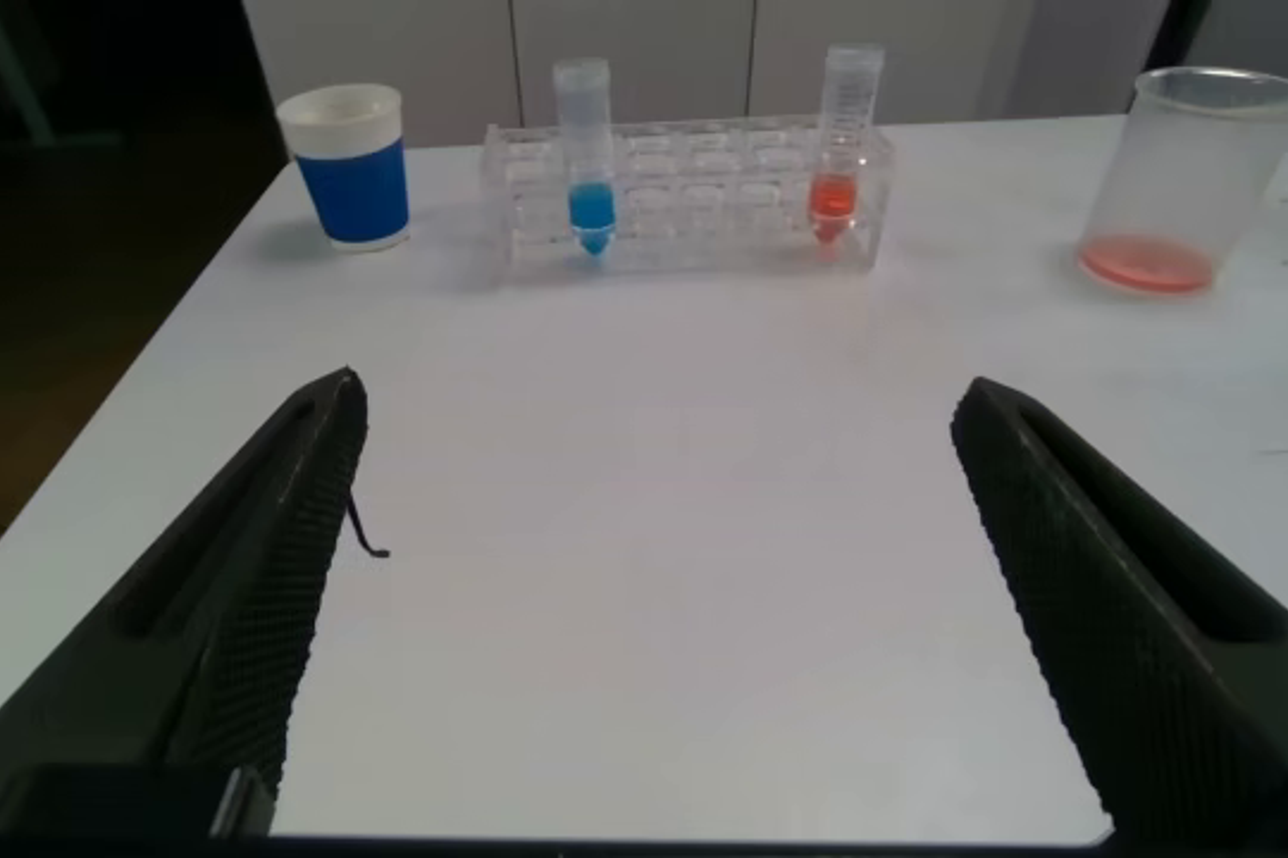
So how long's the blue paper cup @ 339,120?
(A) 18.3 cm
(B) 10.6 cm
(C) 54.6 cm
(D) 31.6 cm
B
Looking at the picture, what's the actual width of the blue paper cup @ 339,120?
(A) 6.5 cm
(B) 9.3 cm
A
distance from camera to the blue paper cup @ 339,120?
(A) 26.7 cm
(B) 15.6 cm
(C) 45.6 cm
C
